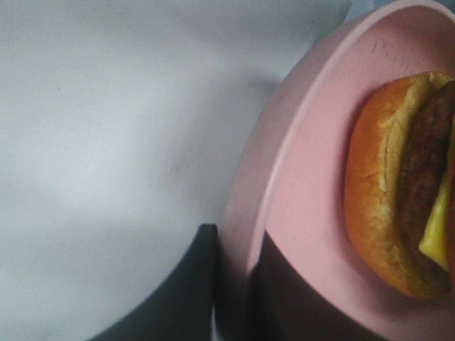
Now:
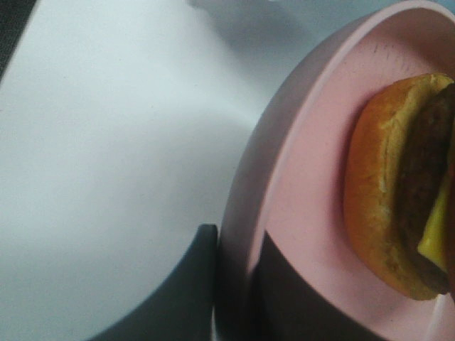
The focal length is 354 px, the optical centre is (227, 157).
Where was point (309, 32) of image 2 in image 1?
[99, 27]
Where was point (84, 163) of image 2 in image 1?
out of view
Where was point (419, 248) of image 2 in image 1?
moved
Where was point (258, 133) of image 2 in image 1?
moved
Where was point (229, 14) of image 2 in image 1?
out of view
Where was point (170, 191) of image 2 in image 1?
out of view
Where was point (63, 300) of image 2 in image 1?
out of view
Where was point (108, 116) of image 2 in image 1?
out of view
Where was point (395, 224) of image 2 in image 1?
moved
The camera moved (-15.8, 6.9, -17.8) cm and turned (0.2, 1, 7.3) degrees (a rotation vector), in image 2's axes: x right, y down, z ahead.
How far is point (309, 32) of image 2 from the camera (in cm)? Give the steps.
In image 1: (99, 27)
Lens distortion: small
Corrected for the turn = (99, 27) rotated by (-0.2, -1, -7.3) degrees = (77, 45)
Parallax in x = 77 - 309 = -232 px
Pixels from centre = 77 - 227 = -150 px
Depth = (focal length * move right - pixels from centre * move ahead) / parallax = (354 * (-15.8) - (-150) * (-17.8)) / (-232) = (-5593.2 - 2670) / (-232) = -8263.2 / (-232) = 35.6 cm
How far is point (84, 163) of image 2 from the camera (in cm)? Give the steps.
In image 1: out of view, so can't triangulate
Depth ≈ 23.4 cm
